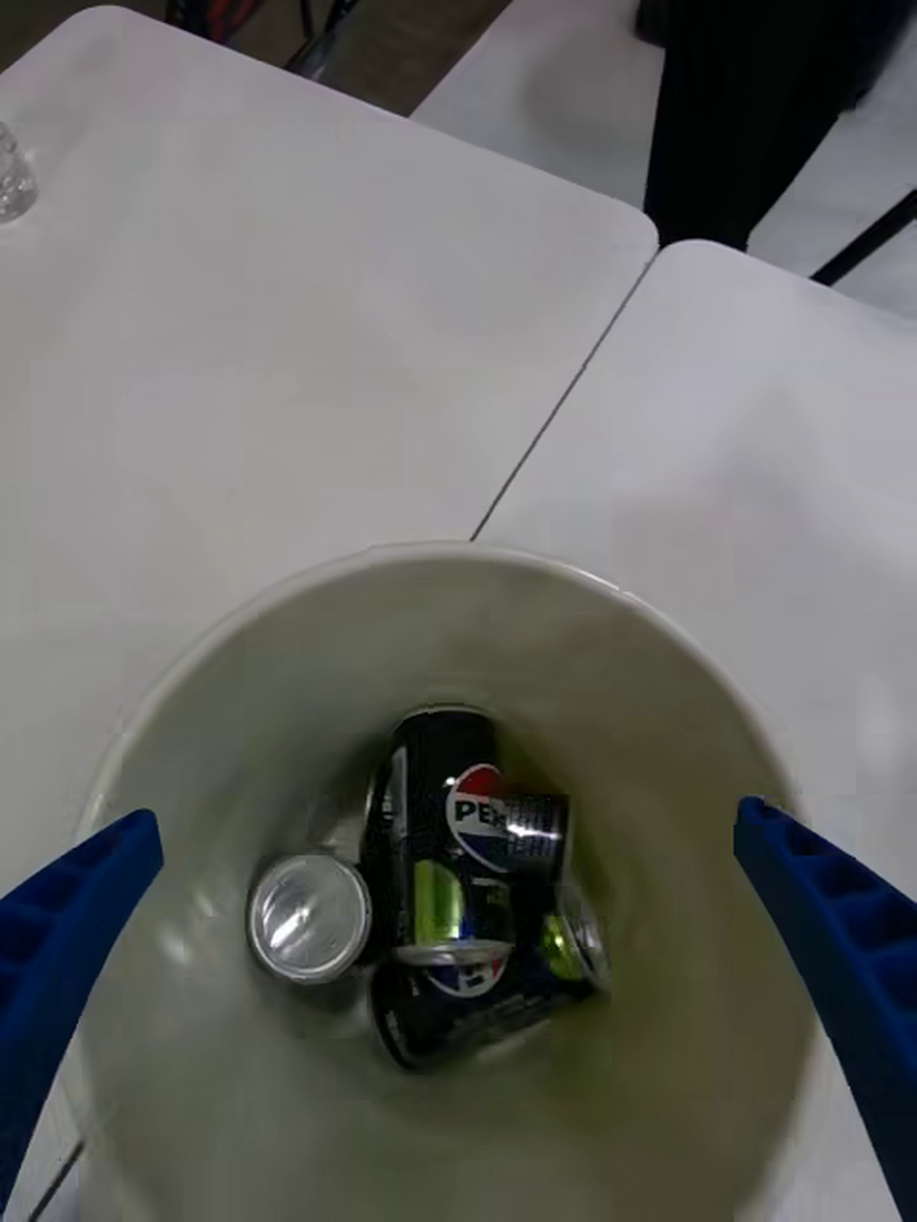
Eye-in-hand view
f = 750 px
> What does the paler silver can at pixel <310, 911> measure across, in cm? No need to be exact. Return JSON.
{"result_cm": 5}
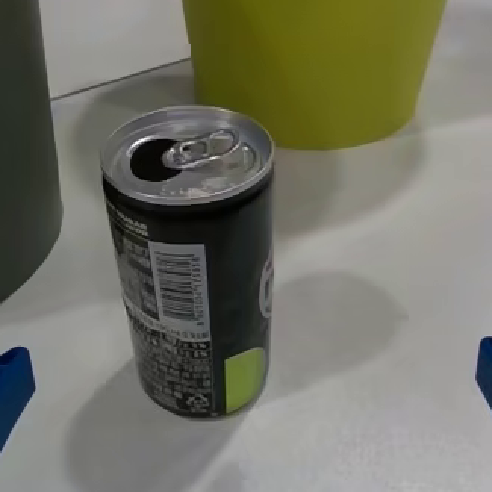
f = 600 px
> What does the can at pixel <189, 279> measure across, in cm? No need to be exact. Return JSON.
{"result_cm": 5}
